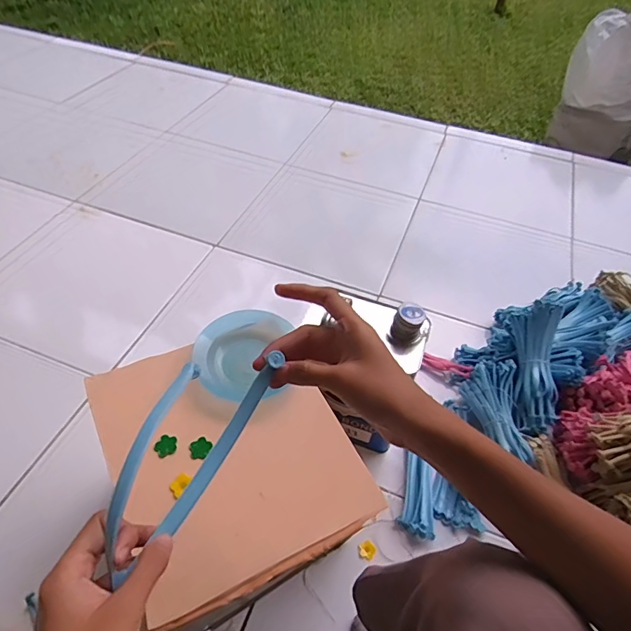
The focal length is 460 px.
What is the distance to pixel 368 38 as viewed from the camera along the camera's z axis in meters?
2.460

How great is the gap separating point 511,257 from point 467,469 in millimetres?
904

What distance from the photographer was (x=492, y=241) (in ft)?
3.599

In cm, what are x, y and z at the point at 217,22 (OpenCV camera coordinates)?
(-50.2, -150.6, 234.4)

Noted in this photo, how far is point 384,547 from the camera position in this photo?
65.3 cm

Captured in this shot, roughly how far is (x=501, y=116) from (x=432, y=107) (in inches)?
12.03

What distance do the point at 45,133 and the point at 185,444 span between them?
1288mm

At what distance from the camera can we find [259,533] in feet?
1.434

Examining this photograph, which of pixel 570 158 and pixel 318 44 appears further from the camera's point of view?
pixel 318 44

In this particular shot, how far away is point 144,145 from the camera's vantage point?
131.8cm

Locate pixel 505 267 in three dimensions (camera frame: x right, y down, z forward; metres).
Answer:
(0.462, -0.116, 1.108)

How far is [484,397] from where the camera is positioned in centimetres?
74.5

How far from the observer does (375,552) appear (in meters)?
0.643

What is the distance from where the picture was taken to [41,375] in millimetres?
1072

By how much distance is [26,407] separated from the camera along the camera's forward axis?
105.5cm

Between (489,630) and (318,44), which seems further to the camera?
(318,44)

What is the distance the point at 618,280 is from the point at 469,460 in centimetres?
84.0

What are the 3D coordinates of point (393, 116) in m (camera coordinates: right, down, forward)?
(0.240, -0.612, 1.404)

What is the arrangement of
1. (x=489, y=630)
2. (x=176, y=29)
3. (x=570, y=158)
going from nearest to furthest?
(x=489, y=630), (x=570, y=158), (x=176, y=29)

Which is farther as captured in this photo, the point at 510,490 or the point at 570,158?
the point at 570,158

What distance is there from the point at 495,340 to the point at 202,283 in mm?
633

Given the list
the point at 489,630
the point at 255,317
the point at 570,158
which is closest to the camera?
the point at 489,630

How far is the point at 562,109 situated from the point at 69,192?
159.2 cm
